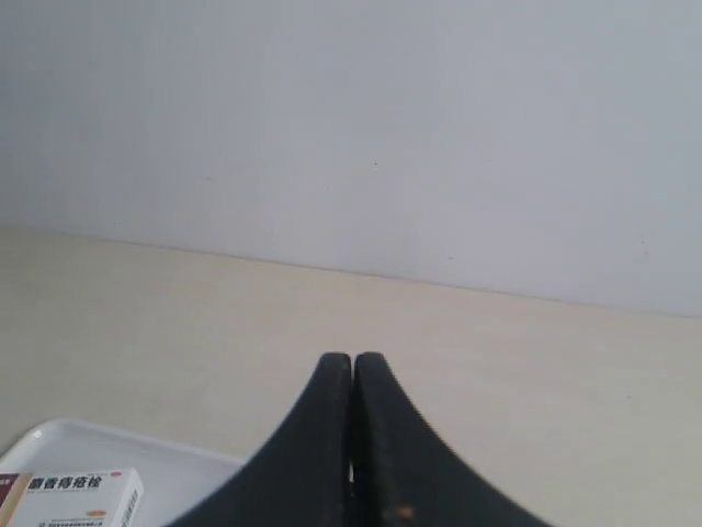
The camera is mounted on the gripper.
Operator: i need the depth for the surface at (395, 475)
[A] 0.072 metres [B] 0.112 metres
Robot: [A]
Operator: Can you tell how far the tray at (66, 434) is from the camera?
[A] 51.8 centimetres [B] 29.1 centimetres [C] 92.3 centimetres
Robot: [A]
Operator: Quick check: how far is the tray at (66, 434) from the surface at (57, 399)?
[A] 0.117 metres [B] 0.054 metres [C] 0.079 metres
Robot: [B]
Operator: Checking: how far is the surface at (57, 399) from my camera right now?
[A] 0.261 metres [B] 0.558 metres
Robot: [B]
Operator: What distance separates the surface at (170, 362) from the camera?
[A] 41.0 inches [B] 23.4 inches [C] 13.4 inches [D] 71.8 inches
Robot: [B]
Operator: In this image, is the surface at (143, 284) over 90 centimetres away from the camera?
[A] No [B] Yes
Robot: [A]
